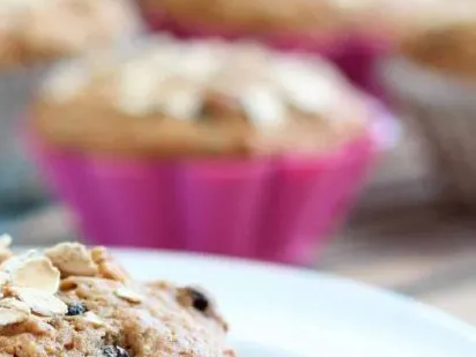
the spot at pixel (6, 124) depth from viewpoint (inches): 19.2
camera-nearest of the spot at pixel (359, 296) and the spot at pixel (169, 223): spot at pixel (359, 296)
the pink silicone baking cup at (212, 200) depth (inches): 16.5
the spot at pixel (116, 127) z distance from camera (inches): 16.7
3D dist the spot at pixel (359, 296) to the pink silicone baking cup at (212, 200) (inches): 3.5
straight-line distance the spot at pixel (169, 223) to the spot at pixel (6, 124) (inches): 2.9
